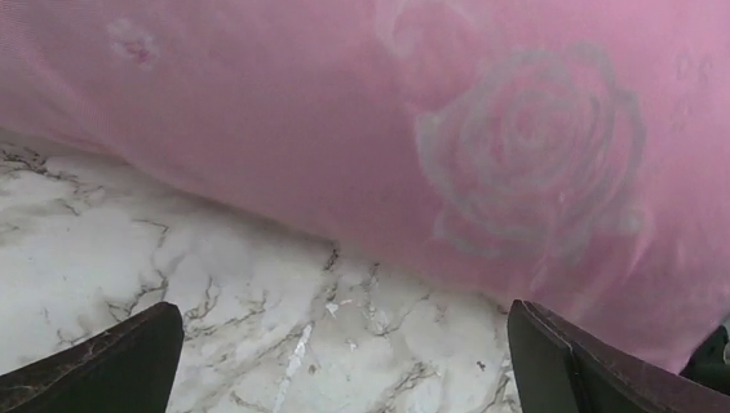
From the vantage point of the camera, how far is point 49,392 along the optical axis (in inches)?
3.35

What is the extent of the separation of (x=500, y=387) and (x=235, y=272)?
22.2 centimetres

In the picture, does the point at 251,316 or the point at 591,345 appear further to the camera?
the point at 251,316

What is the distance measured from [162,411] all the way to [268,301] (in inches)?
7.40

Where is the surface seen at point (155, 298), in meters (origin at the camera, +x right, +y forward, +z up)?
(-0.106, 0.283, -0.047)

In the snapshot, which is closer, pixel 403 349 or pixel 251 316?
pixel 251 316

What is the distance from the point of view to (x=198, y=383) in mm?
289

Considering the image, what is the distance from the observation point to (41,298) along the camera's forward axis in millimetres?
255

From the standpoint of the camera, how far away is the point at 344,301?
34.4cm

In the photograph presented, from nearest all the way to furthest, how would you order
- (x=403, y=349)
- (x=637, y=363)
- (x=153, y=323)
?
(x=637, y=363), (x=153, y=323), (x=403, y=349)

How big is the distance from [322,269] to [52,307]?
14.4 cm

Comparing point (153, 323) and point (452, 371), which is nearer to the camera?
point (153, 323)

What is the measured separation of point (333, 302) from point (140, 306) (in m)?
0.112

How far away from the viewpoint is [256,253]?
31.7cm

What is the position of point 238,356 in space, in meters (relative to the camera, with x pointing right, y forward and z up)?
(-0.069, 0.302, -0.083)

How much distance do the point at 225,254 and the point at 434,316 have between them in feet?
0.504

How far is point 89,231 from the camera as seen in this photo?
0.271 m

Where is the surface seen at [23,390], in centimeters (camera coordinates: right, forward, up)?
(-5.3, 8.5, -2.9)

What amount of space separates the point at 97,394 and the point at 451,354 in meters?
0.315

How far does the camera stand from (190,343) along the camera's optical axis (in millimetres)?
289

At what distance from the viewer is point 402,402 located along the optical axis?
0.357 metres

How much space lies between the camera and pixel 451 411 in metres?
0.379

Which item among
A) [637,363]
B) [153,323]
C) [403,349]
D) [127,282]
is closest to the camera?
[637,363]
